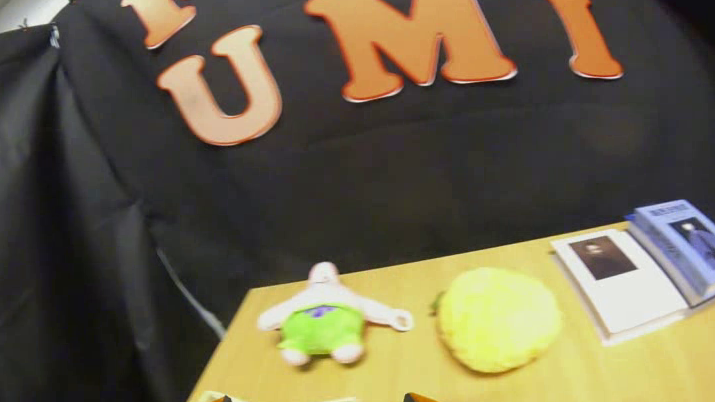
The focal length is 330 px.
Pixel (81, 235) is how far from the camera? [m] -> That's 0.678 m.
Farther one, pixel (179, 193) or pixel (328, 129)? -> The more distant is pixel (179, 193).
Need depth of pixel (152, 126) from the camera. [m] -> 0.752 m from the camera.
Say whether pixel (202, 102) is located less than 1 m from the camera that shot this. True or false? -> True.
